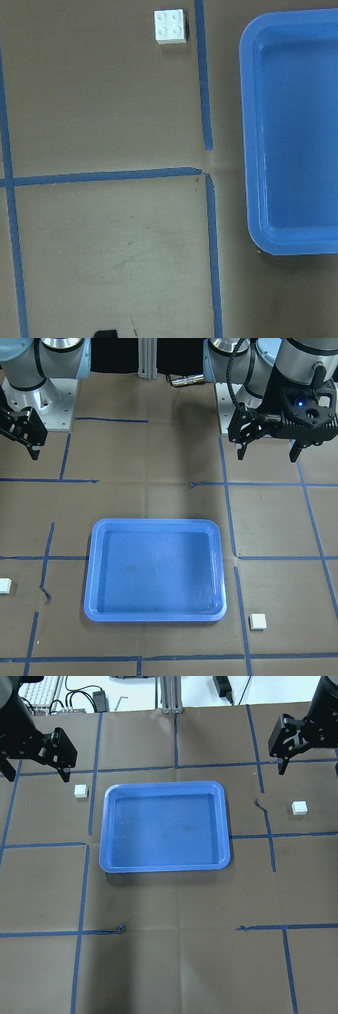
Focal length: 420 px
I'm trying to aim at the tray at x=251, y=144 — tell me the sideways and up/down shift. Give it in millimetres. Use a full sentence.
In its own frame, the gripper should go toward the tray at x=251, y=144 by 25mm to the right and 67mm up.
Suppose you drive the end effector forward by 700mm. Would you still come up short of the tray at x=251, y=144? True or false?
False
